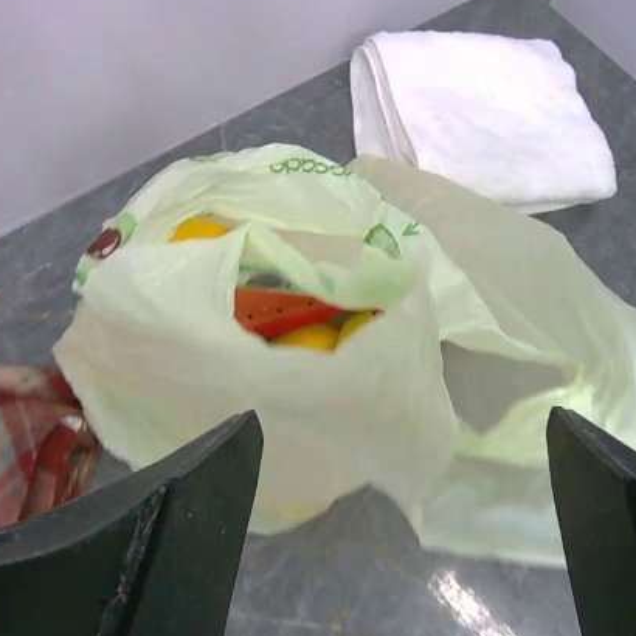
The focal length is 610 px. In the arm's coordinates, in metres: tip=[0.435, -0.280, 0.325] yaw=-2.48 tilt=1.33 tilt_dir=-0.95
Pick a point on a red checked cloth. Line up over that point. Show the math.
Red checked cloth: pixel (2, 447)
Where the gripper would land: (339, 566)
Gap right in the image ≈ -0.210 m
Gap up in the image ≈ 0.059 m
Image right, in the arm's axes = (cos(yaw), sin(yaw)) = (cos(-2.48), sin(-2.48)) = (-0.789, -0.614)
Image up, in the arm's axes = (-sin(yaw), cos(yaw)) = (0.614, -0.789)
Move = gap right · image right + gap up · image up = -0.210 · (-0.789, -0.614) + 0.059 · (0.614, -0.789) = (0.202, 0.082) m
Target = tip + move = (0.435, -0.280) + (0.202, 0.082) = (0.637, -0.198) m
Distance to move = √(0.202² + 0.082²) = 0.218 m
Lined up already (within 0.02 m)? 0.218 ≥ 0.02, so no
